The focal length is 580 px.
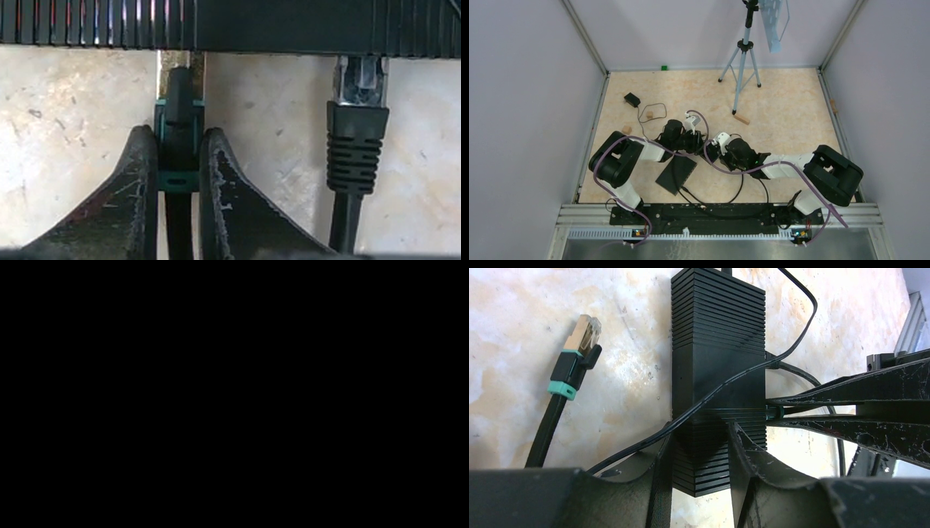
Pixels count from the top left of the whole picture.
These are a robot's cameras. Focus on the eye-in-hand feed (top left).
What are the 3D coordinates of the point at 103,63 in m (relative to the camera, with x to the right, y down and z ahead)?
(-0.034, -0.018, 0.149)

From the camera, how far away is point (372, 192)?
159 mm

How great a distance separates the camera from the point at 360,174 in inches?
5.57

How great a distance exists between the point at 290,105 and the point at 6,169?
77 mm

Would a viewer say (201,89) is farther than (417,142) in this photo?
No

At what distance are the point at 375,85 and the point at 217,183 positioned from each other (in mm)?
50

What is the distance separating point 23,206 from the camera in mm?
153

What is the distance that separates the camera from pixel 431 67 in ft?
0.509

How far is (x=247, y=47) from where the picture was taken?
125mm

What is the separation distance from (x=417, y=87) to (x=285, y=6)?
0.172 feet

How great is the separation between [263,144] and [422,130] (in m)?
0.043

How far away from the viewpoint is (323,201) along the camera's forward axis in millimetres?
158

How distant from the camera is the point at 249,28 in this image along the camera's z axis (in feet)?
0.406

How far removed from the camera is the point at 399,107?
156 mm

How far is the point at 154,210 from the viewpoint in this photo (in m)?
0.093

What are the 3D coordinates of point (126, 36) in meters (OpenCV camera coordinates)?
(-0.023, -0.020, 0.122)

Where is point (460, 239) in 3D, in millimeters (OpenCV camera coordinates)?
(62, 29, 163)

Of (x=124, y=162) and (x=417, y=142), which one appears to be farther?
(x=417, y=142)

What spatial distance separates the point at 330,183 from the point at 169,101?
4.5 cm

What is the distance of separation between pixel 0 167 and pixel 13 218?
0.046 feet
